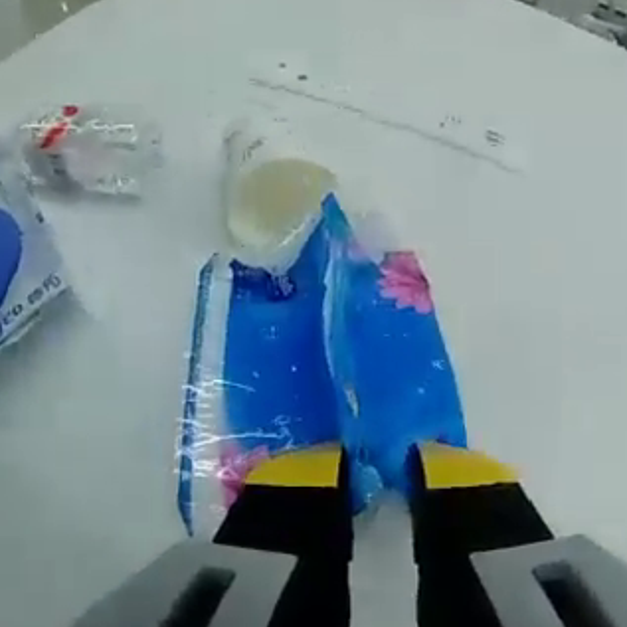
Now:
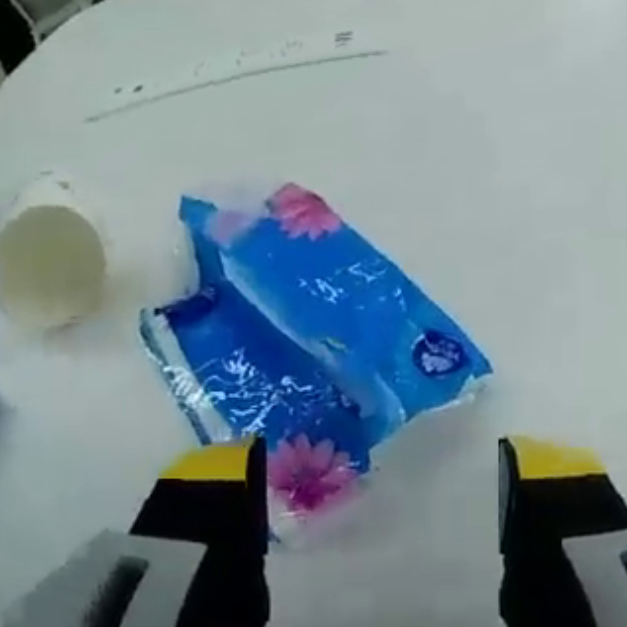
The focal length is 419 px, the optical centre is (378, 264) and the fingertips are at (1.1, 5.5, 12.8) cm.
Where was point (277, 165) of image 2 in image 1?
[409, 227]
